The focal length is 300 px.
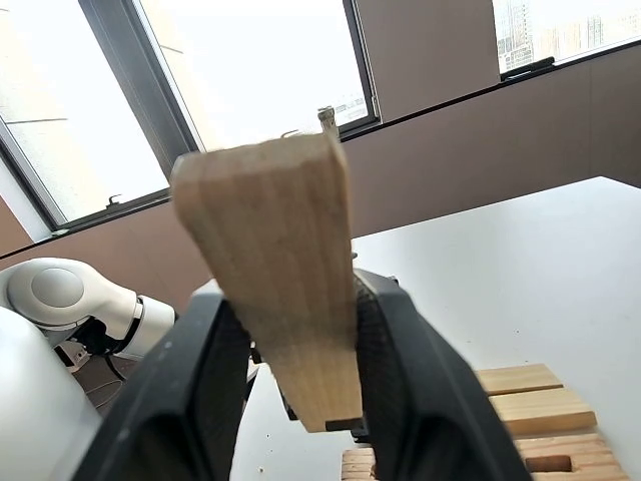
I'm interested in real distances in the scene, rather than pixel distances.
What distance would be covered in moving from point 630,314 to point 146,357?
0.542 metres

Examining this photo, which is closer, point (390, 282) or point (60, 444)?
point (390, 282)

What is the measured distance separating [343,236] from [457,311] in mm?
487

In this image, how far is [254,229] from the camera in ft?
0.205

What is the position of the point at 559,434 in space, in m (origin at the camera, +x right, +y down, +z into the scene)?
(0.240, 0.169, 0.290)

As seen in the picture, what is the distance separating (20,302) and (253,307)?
1.000 feet

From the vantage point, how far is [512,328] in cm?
42.3

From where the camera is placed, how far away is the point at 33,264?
27.6 centimetres

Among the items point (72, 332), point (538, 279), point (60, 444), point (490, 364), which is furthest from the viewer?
point (538, 279)

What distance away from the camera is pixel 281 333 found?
0.283 ft

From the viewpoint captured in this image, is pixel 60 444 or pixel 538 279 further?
pixel 538 279

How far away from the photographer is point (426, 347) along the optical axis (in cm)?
6.2

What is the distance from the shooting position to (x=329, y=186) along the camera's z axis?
0.058m

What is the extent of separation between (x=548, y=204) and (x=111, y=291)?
2.763 feet

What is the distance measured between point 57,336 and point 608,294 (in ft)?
2.179

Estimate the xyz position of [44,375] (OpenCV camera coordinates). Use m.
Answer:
(-0.201, 0.088, 0.228)

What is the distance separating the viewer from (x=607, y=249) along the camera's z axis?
1.626ft

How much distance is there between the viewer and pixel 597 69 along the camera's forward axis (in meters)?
1.101

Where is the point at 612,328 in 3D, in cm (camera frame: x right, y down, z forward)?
(37.2, 8.5, 37.1)

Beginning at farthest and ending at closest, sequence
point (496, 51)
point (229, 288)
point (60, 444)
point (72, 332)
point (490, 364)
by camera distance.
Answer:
point (496, 51) > point (490, 364) > point (72, 332) > point (60, 444) > point (229, 288)

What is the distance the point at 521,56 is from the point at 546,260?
1.183 meters

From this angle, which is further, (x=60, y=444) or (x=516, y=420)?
(x=516, y=420)

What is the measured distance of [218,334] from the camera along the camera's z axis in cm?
6.9
